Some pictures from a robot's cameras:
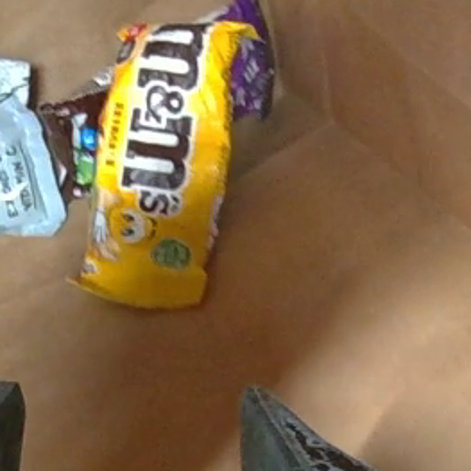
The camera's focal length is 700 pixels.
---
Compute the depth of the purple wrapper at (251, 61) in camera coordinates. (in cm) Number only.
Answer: 29.7
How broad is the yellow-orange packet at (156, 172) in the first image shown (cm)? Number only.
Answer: 5.2
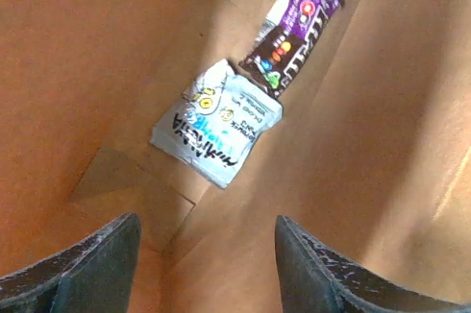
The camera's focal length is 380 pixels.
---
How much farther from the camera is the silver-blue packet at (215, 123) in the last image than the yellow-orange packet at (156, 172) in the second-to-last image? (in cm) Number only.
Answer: 4.4
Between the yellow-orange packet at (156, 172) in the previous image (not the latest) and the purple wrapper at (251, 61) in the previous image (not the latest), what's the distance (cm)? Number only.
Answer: 6.9
